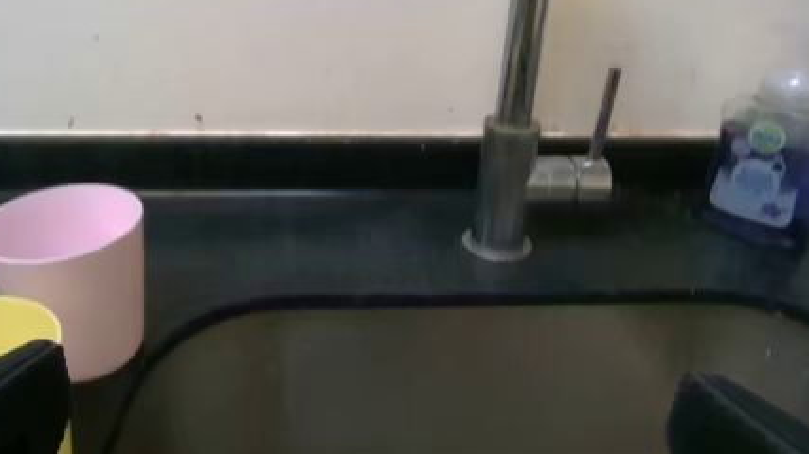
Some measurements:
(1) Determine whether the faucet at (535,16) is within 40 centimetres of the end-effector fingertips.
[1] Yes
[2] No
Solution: [1] Yes
